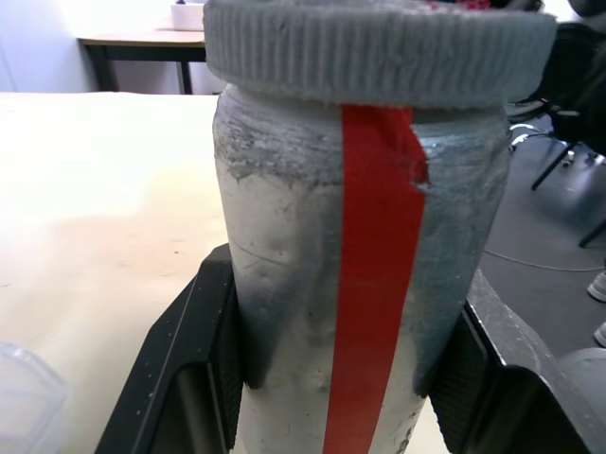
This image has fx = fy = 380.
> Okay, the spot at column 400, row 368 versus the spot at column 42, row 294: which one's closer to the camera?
The spot at column 400, row 368.
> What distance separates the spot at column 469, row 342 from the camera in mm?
About 62 millimeters.
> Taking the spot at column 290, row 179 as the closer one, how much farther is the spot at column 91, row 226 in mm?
About 210 millimeters.
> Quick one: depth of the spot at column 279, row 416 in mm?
About 73 millimeters.
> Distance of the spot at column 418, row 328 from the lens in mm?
About 60 millimeters.
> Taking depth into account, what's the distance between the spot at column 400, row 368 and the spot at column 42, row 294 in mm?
About 214 millimeters.
